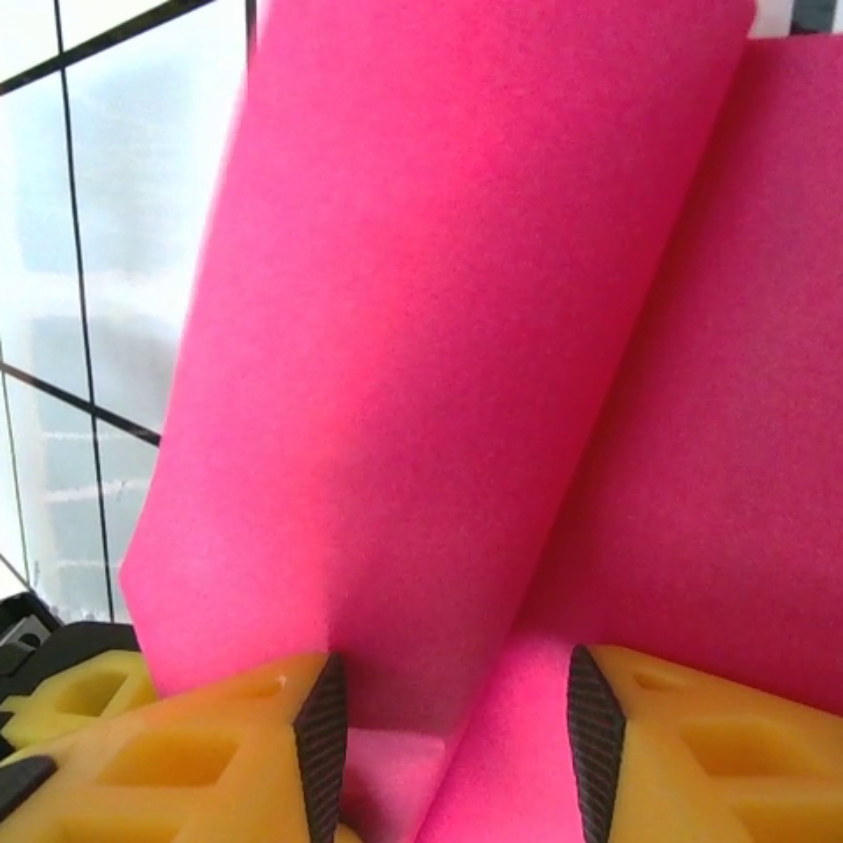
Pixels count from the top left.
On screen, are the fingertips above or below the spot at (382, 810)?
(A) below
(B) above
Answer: B
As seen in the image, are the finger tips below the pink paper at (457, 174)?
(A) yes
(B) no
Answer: A
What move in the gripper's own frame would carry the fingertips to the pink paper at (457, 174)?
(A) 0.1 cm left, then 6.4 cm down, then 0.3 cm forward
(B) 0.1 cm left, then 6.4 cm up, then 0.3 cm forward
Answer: B
